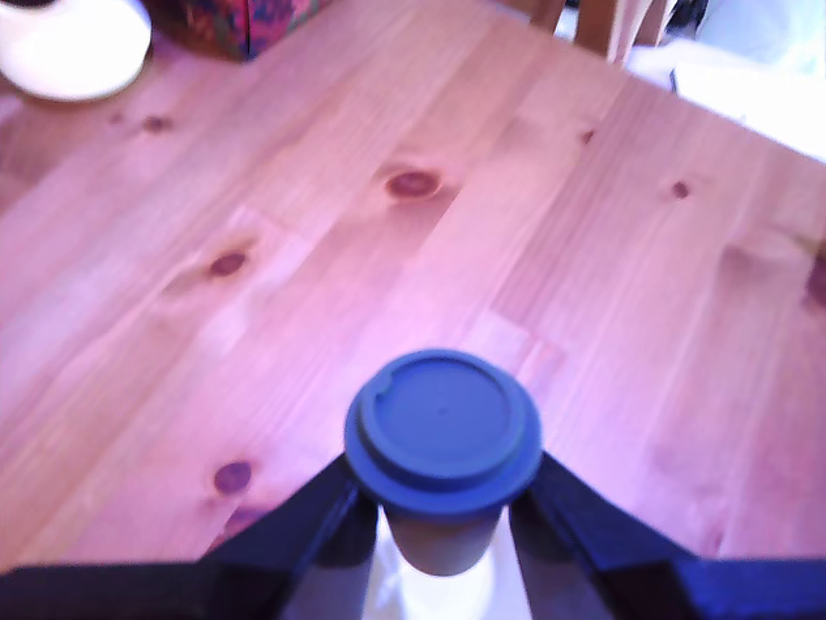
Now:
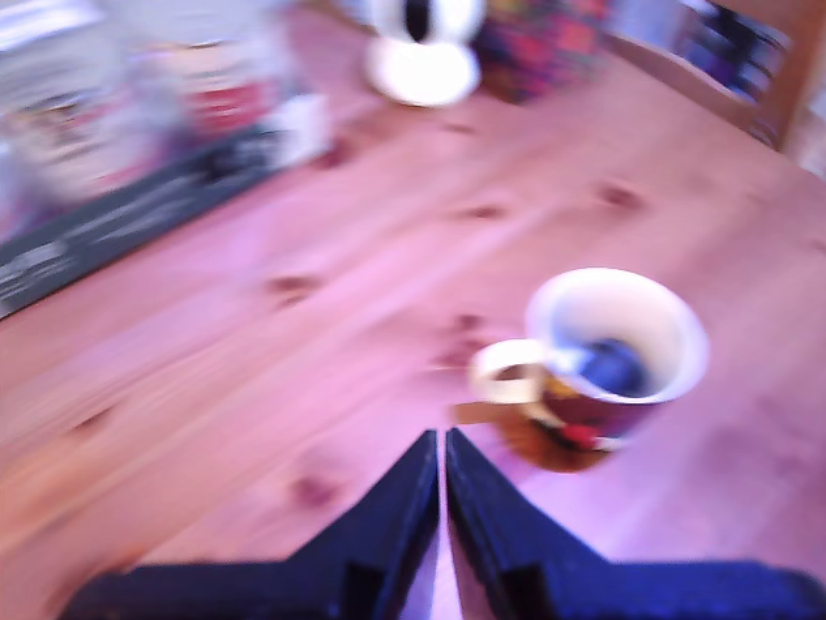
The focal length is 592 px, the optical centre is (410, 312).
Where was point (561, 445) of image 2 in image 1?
out of view
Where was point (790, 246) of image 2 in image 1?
[644, 199]
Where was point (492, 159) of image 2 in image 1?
[221, 166]
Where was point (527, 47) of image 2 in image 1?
out of view
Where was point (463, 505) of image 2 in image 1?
on the gripper
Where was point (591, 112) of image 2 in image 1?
[350, 51]
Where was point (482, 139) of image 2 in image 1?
[198, 133]
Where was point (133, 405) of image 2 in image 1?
out of view
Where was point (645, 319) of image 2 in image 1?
hidden
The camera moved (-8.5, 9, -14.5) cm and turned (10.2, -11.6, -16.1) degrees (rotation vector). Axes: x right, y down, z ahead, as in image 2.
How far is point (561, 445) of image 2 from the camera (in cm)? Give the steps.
Match in image 1: out of view, so can't triangulate
Depth by eye ≈ 34.3 cm
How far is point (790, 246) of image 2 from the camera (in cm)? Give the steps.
Match in image 1: (644, 199)
Lens distortion: small
Corrected for the turn = (644, 199) rotated by (-10.2, 11.6, 16.1) degrees = (803, 392)
Shift in y = 392 − 246 = 146 px
Pixels from centre = 392 − 312 = 80 px
Depth = (focal length × move down − pixels from centre × move ahead) / shift = (592 × 9 − 80 × (-14.5)) / 146 = (5328 − (-1160)) / 146 = 6488 / 146 = 44.4 cm
